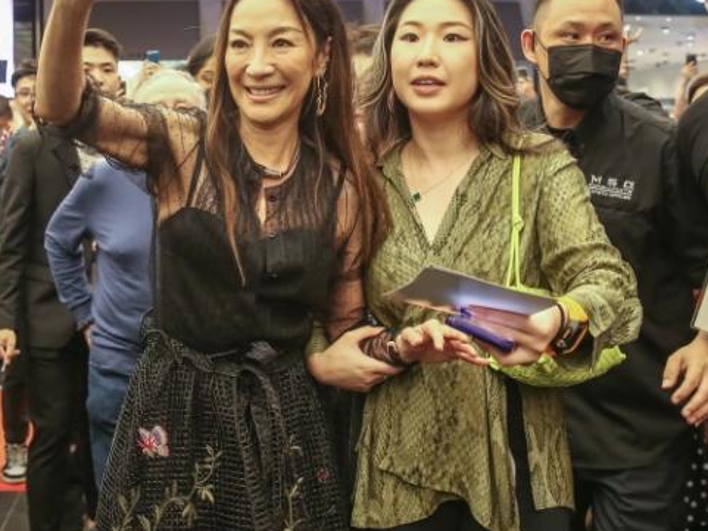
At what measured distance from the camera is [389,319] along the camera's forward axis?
1.77 metres

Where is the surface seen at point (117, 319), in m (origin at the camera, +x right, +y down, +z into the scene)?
(-0.68, 0.16, 2.45)

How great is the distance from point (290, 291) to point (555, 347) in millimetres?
468

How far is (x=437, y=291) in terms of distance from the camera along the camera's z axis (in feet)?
4.72

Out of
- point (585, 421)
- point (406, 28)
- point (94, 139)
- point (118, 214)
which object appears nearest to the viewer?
point (94, 139)

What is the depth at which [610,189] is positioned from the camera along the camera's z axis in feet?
7.05

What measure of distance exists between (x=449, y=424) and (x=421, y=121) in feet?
2.02

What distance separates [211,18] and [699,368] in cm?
1316

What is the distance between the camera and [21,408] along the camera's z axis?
3.78 meters

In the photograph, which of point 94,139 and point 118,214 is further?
point 118,214

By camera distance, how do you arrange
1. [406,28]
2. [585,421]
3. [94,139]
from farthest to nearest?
[585,421] > [406,28] > [94,139]

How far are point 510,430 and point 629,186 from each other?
735 millimetres

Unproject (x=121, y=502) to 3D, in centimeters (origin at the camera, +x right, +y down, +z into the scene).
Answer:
(-42, 43, 155)

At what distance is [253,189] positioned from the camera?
1.64m

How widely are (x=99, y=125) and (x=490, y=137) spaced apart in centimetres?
79

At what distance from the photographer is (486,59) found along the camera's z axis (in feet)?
5.88

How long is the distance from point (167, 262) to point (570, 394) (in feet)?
3.53

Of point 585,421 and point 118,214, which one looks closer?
point 585,421

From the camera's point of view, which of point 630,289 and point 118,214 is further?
point 118,214

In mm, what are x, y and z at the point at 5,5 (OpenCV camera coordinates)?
(-3820, -2864, 9045)

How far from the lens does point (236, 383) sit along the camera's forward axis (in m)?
1.57

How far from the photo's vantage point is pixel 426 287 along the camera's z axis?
56.1 inches

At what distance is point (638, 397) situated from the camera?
84.2 inches
